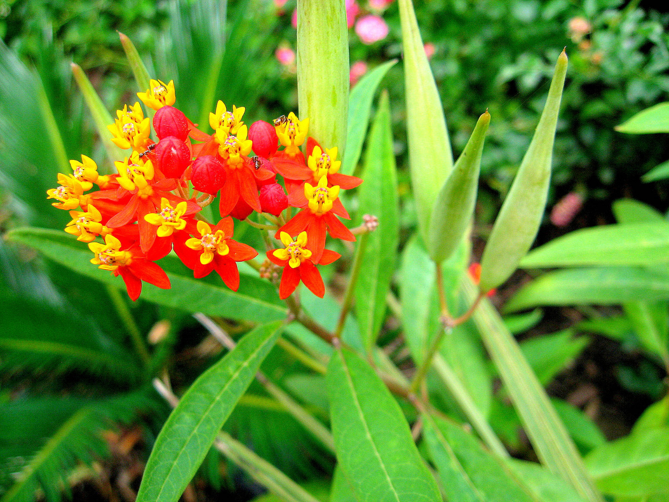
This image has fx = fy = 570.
**Depth-wise, the yellow flower near [168, 218] or the surface at [458, 209]: which comes first?**
That would be the yellow flower near [168, 218].

**Which one is deeper in the image, the milkweed flower cluster near [194, 184] or the green leaf near [183, 286]?**
I'd go with the green leaf.

**What's the difference between how far the surface at [237, 309] is and how far the narrow seed pod near [525, 195] is from the camera? (Unit: cm) Roughly is fine.**
2 cm behind.

**I need to know which of the surface at [293, 261] and the surface at [441, 212] is farther from the camera.**
The more distant is the surface at [441, 212].

**Report the point-to-point distance between the milkweed flower cluster near [194, 184] and the yellow flower near [168, 218]. (Unit: cm) Roughly is fine.**
The distance is about 1 cm.

